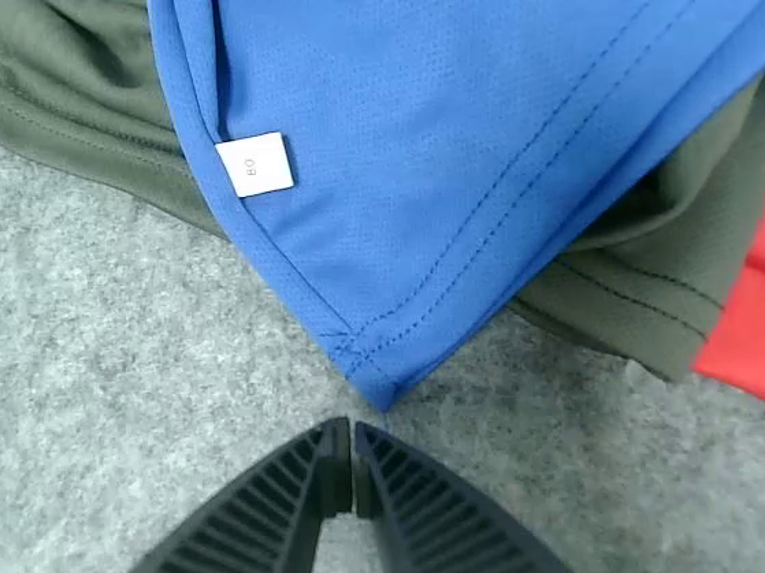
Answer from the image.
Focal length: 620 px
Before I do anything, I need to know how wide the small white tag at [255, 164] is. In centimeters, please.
1.5 cm.

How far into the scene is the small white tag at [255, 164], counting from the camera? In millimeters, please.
143 mm.

